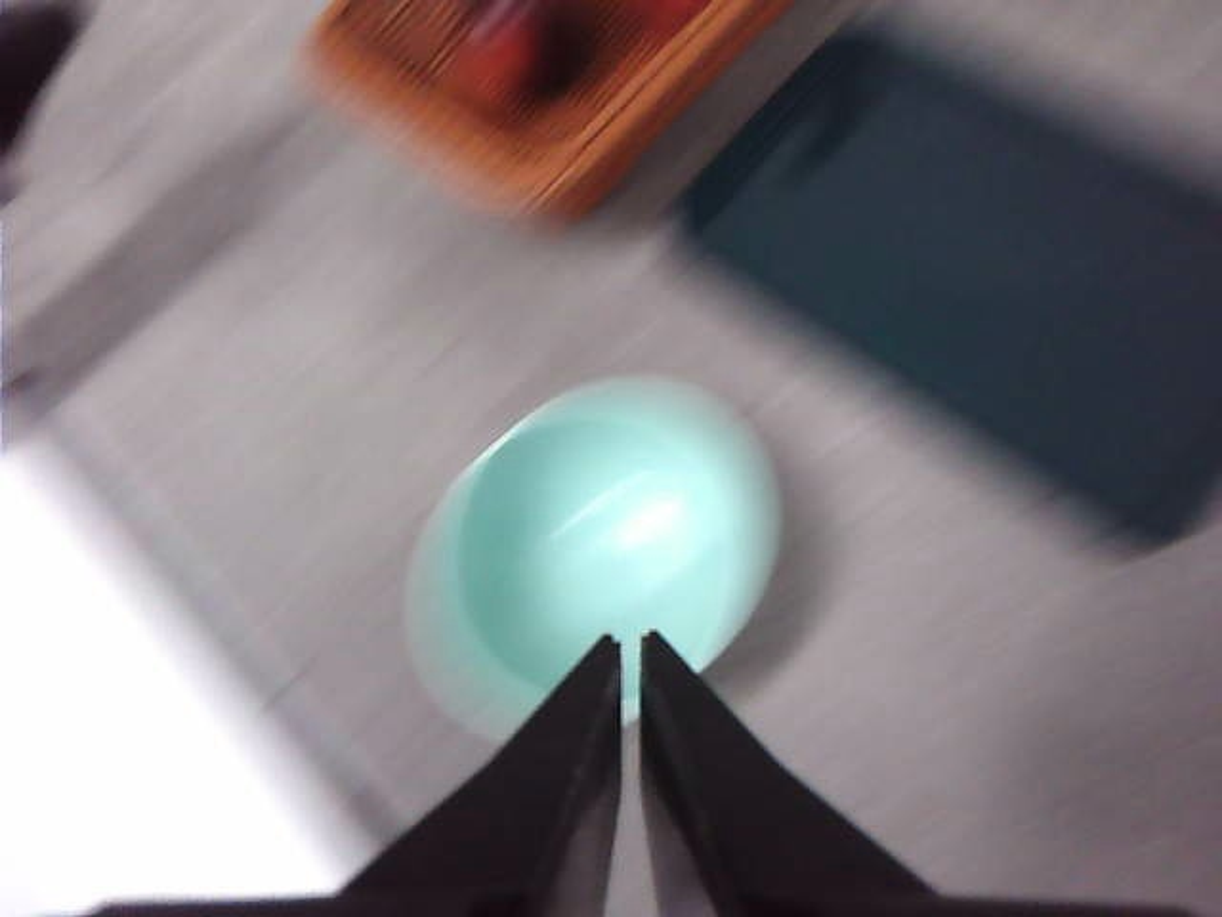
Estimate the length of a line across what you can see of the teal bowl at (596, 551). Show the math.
Real span ≈ 16.8 cm
Opposite edges: (406, 611), (774, 482)
Span in pixels = √((774 - 406)² + (611 - 482)²) = 390 px
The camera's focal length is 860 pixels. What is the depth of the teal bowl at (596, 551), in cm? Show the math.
Distance = focal length · real span / span in pixels = 860 · 16.8 / 390 = 37.0 cm
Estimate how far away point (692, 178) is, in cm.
44.1
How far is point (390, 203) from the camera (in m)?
0.477
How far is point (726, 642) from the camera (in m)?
0.342
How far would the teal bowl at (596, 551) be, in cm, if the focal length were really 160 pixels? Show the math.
Distance = focal length · real span / span in pixels = 160 · 16.8 / 390 = 6.9 cm
